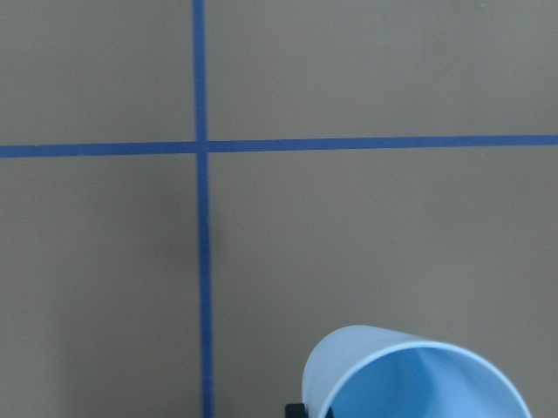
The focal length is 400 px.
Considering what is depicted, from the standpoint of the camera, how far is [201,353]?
35.2 cm

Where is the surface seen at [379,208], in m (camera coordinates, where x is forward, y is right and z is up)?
(0.373, 0.093, 0.002)

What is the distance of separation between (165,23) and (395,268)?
0.299 meters

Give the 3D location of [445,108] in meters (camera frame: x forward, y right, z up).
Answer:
(0.382, 0.158, 0.097)

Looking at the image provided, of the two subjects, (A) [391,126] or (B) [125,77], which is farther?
(A) [391,126]

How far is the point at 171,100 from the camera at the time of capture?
0.350m

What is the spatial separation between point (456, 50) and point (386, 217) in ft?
0.569

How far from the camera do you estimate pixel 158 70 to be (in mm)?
349

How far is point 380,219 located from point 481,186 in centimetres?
10.5

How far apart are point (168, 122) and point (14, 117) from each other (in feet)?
0.411

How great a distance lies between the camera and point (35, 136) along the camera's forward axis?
0.337 meters

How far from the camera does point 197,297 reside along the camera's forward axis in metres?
0.352

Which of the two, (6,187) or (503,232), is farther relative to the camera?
(503,232)

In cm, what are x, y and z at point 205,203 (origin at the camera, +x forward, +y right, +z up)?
(35.3, -6.4, 0.6)

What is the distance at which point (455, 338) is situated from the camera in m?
0.382

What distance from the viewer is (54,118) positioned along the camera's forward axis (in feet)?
1.110

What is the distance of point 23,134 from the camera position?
0.335m

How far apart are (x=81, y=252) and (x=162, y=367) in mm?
120

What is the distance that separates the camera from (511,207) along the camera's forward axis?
0.389 meters

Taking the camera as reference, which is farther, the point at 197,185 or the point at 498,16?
the point at 498,16
